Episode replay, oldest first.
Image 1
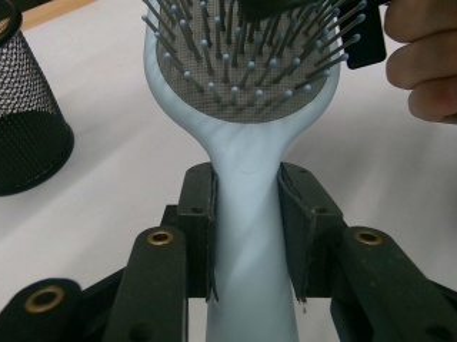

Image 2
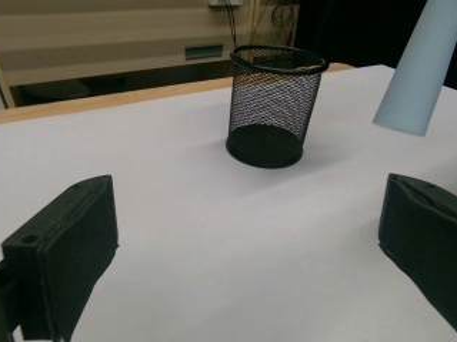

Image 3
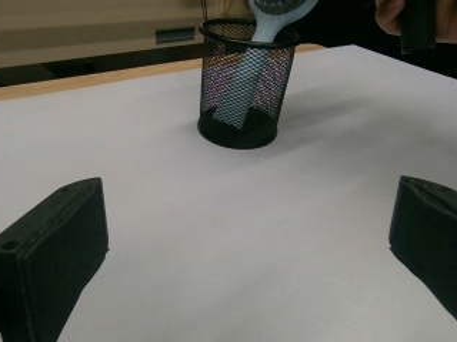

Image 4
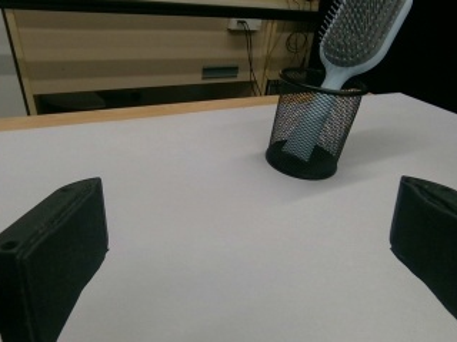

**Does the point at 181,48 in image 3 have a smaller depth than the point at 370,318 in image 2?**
no

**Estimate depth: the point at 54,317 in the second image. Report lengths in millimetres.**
61 mm

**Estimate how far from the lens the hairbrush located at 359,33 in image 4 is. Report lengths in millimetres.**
324 mm

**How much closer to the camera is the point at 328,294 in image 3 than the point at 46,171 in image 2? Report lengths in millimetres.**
100 mm

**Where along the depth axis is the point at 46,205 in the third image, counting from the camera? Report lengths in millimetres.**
72 mm

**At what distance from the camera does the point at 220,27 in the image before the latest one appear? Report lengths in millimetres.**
289 mm

